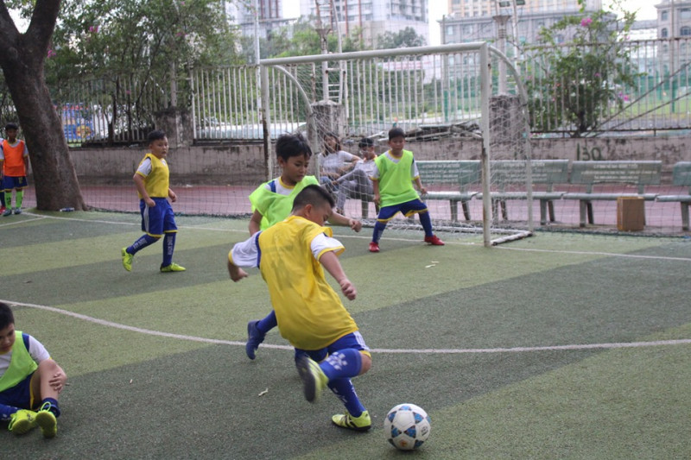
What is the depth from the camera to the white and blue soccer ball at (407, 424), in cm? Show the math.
Opposite edges: (407, 403), (407, 450)
Actual size parallel to the image plane ≈ 23.7 cm
Apparent size = 450 − 403 = 47 px
Focal length ≈ 810 px
Distance from the camera = focal length × actual size / apparent size = 810 × 23.7 / 47 = 408.4 cm
